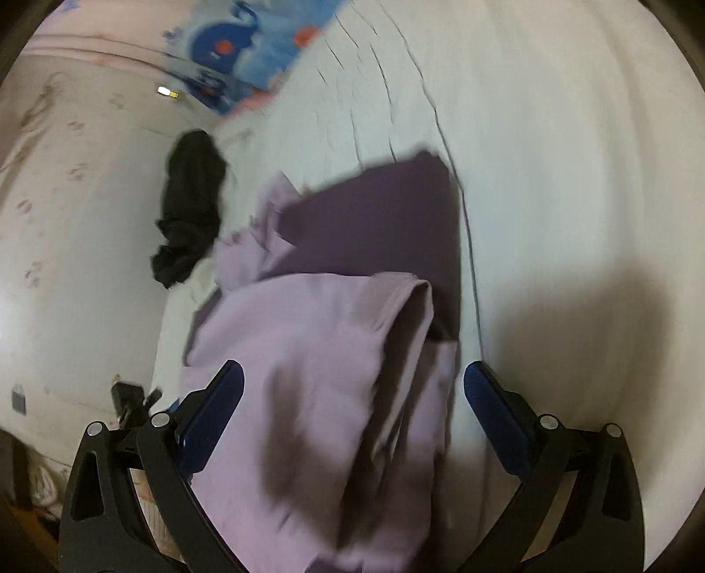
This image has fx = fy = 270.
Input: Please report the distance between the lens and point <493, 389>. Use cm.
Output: around 8.2 centimetres
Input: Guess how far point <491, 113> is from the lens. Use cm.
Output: around 15.2 centimetres
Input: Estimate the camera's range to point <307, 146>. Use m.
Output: around 0.455 metres
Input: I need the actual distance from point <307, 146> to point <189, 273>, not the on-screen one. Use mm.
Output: around 571 millimetres
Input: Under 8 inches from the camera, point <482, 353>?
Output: yes
